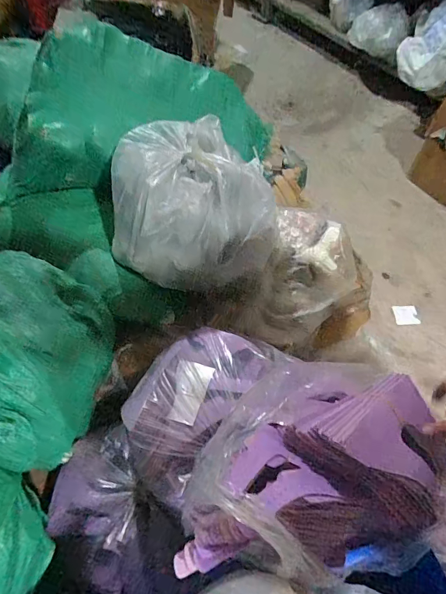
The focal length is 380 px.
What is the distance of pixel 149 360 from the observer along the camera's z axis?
0.973 meters

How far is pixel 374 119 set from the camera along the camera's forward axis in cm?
218.5

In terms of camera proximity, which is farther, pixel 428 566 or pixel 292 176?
pixel 292 176

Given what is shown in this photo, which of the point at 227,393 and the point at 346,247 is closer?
the point at 227,393

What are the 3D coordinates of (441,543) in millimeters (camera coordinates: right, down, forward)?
(403, 455, 701)

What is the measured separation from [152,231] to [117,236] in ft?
0.606

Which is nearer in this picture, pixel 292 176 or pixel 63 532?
pixel 63 532

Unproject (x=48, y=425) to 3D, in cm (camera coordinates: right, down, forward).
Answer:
(-28.0, 20.7, 60.8)

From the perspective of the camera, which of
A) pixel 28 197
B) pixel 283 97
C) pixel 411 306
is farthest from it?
pixel 283 97

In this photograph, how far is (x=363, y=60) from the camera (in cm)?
203.8

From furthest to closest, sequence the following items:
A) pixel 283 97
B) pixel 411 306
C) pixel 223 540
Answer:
1. pixel 283 97
2. pixel 411 306
3. pixel 223 540

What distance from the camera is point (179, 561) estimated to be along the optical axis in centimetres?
42.8

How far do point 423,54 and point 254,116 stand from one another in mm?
1291

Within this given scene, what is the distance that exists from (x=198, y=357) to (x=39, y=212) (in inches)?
26.60

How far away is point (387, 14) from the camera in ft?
6.764

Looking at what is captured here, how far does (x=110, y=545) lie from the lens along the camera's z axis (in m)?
0.712

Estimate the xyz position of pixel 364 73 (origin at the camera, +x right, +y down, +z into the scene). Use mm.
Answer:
(798, -1261, 2139)

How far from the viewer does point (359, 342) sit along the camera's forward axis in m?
1.150

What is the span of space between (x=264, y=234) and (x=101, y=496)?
654 millimetres

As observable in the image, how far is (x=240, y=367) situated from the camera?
0.748 meters

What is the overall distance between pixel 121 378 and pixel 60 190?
1.825 ft

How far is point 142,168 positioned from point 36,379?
496 mm

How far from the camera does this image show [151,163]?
2.776 feet
